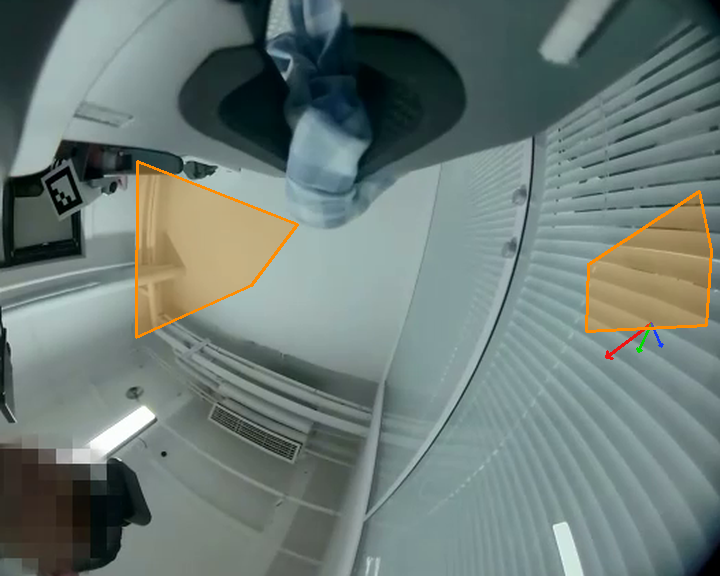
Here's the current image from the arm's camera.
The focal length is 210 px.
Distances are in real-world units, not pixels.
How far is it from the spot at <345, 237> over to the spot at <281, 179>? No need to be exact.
3 ft
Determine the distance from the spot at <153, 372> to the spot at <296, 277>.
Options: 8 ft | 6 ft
8 ft
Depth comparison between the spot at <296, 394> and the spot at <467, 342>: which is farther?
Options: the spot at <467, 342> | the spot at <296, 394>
the spot at <296, 394>
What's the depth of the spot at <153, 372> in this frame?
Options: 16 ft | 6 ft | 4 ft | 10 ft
6 ft
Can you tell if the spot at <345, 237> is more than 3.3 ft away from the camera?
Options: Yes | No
Yes
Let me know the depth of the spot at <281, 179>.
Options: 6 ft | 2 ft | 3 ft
6 ft
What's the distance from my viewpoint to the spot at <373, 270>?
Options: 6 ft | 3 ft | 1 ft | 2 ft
6 ft
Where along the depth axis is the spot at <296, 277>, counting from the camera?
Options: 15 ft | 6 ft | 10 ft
6 ft
